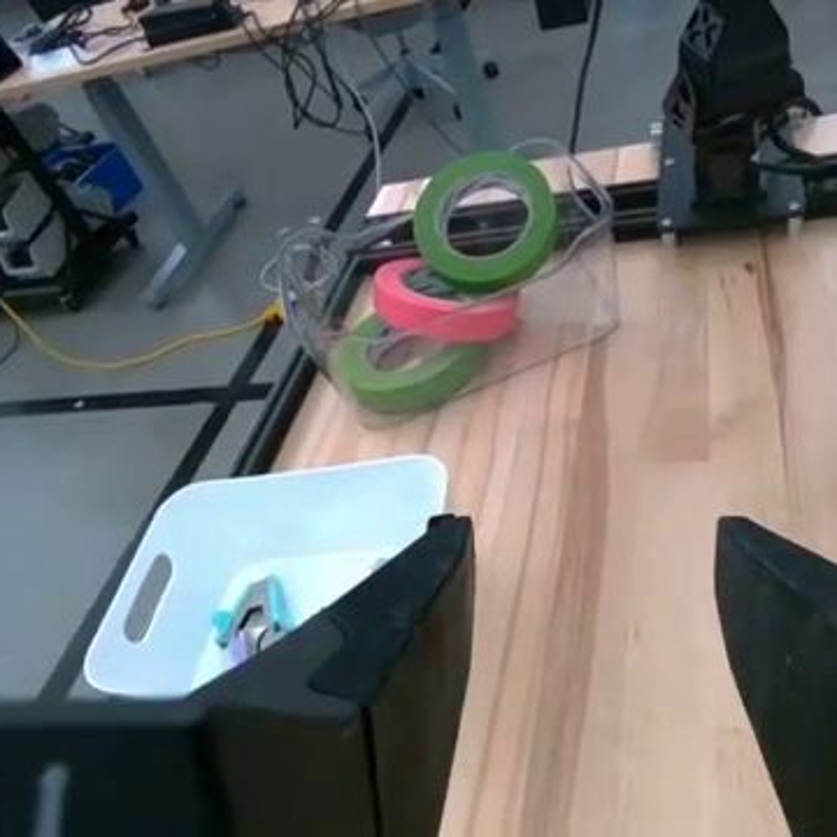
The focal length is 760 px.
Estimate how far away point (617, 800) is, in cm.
36.9
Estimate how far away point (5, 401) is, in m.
2.43
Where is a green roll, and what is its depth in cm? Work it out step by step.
Pixel: (482, 275)
Edges: (419, 250), (551, 194)
Size in the image = √((551 − 419)² + (250 − 194)²) = 143 px
Actual size ≈ 11.7 cm
Distance = focal length × actual size ÷ size in the image = 760 × 11.7 ÷ 143 = 62.2 cm
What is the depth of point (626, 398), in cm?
55.8
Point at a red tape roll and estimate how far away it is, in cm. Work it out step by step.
Pixel: (424, 310)
Edges: (375, 281), (508, 332)
Size in the image = √((508 − 375)² + (332 − 281)²) = 142 px
Actual size ≈ 11.3 cm
Distance = focal length × actual size ÷ size in the image = 760 × 11.3 ÷ 142 = 60.5 cm
